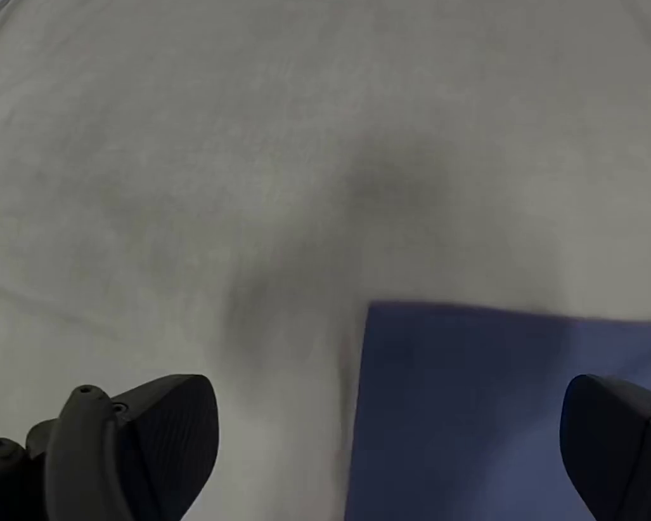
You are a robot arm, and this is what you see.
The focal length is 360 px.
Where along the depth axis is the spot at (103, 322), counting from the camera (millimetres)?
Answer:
160 millimetres
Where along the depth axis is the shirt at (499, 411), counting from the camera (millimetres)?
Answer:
125 millimetres
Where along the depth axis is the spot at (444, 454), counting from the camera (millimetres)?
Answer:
124 millimetres
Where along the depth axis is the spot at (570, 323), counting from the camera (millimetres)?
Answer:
131 millimetres
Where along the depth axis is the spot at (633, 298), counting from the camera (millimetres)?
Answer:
128 millimetres
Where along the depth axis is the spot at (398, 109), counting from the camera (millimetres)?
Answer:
177 millimetres
